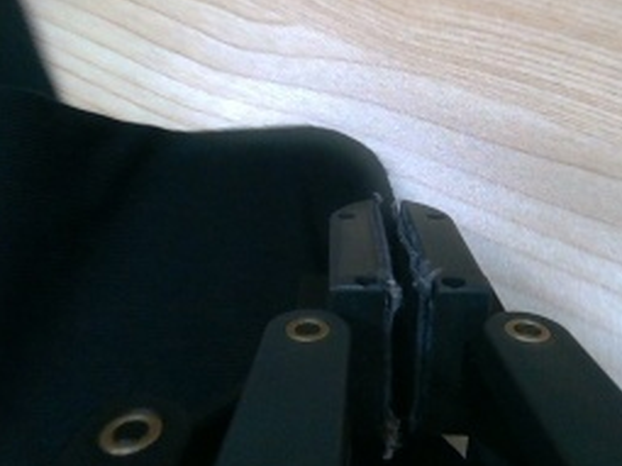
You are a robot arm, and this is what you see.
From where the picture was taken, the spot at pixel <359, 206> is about 9.8 cm away.
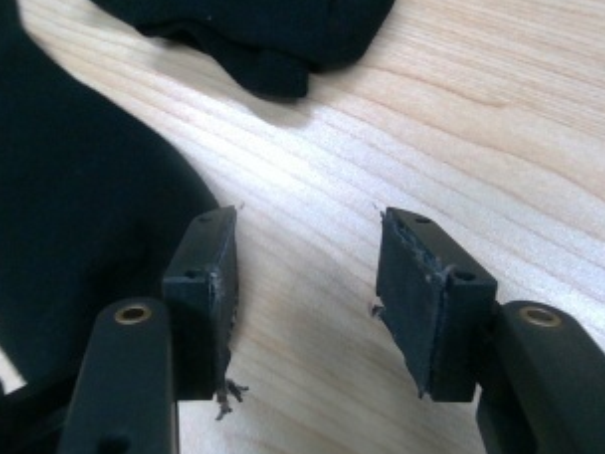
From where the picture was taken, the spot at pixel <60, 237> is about 13.2 cm away.
